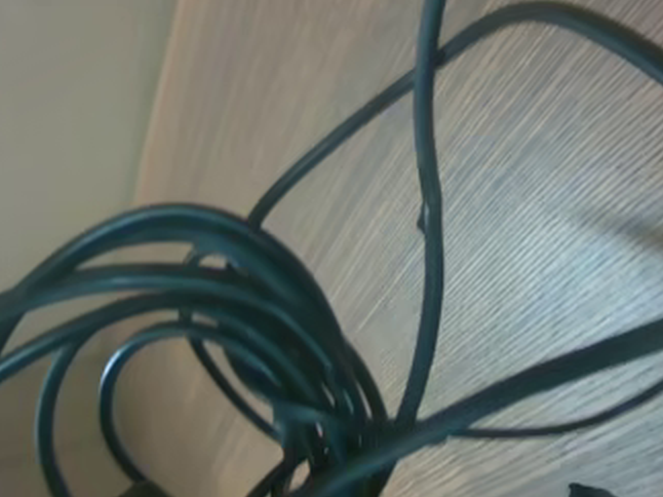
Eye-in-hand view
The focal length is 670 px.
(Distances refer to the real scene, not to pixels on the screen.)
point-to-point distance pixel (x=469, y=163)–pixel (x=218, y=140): 24.5 cm
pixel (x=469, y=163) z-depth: 26.2 cm
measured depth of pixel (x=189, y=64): 48.7 cm
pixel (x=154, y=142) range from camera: 58.0 cm
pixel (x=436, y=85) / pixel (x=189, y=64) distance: 26.7 cm
